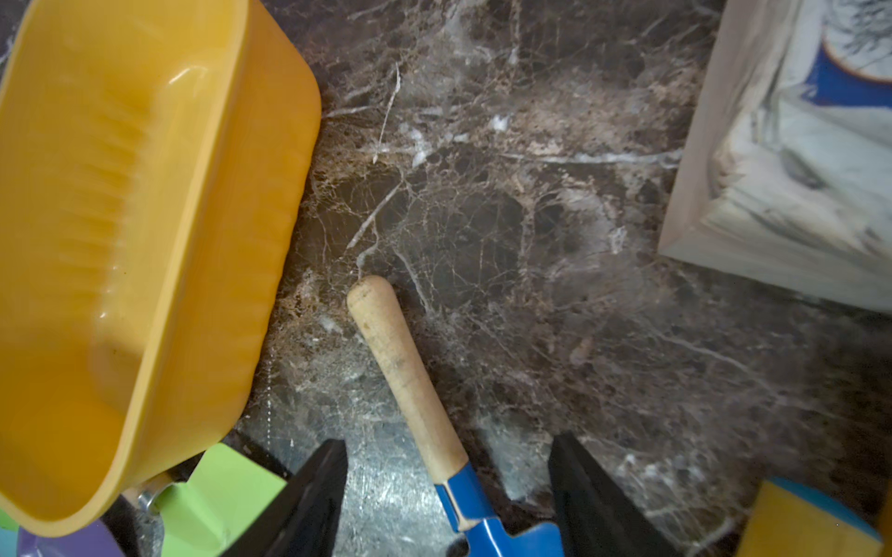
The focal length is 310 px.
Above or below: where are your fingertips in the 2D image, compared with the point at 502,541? above
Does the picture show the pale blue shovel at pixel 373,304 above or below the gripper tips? above
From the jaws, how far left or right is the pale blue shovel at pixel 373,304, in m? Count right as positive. -0.032
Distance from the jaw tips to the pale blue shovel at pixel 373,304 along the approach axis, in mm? 60
